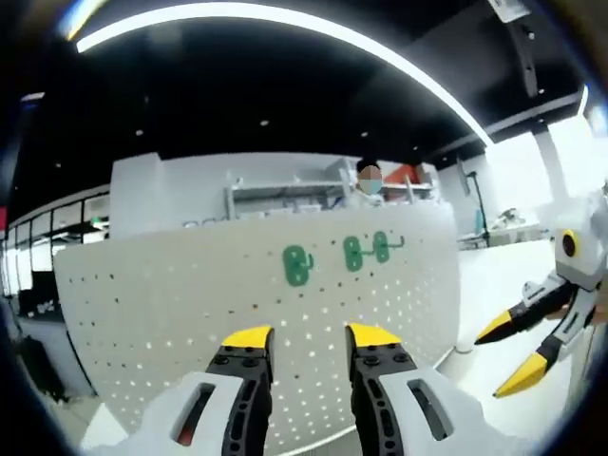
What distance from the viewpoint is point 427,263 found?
31.3 cm

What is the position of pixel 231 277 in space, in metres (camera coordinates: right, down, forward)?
(-0.075, 0.045, 0.188)

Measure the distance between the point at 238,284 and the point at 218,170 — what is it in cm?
272.1

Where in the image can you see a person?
(369, 198)

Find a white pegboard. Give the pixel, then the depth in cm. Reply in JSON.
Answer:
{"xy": [191, 313], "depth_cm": 16.6}

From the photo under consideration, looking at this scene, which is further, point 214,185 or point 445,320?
point 214,185

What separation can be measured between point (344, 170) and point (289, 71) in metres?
1.524

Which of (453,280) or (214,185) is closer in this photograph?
(453,280)

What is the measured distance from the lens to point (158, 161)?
6.886 ft

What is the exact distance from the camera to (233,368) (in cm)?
6.0

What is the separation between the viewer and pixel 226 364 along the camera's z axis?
0.203ft

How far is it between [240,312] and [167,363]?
0.111 meters

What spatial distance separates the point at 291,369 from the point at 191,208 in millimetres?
2578

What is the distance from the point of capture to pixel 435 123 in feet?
9.150

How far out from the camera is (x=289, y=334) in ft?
0.669

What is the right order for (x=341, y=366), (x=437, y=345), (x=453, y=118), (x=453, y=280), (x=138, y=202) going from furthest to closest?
(x=453, y=118) > (x=138, y=202) > (x=453, y=280) > (x=437, y=345) > (x=341, y=366)

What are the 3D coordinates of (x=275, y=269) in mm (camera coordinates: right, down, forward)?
(-33, 38, 207)

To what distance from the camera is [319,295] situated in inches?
8.80

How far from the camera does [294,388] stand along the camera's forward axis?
19.6 cm
